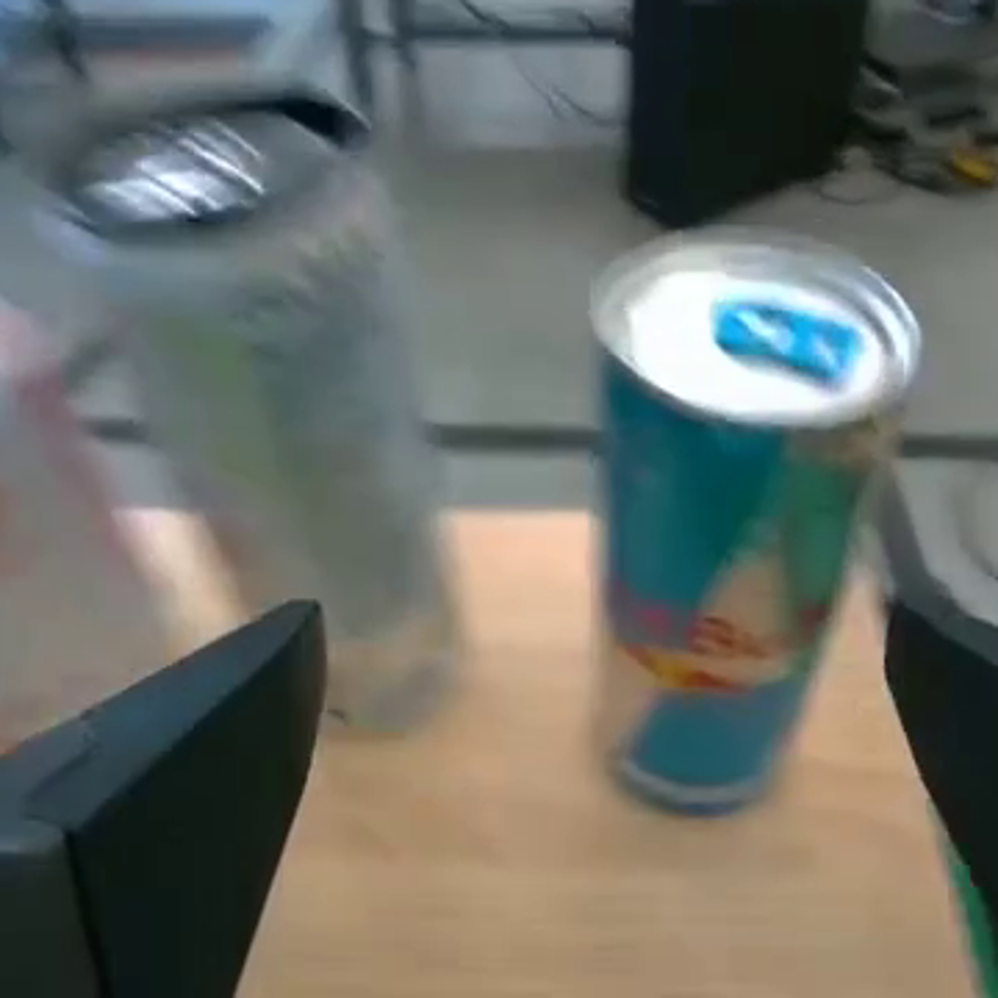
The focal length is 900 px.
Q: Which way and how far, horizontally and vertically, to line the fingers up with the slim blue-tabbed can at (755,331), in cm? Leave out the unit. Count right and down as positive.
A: +2.5, -2.9
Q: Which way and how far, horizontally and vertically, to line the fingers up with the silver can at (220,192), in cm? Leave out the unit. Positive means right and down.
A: -6.3, -5.1
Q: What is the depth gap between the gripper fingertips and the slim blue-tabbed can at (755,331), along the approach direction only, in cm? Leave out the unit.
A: 5.5
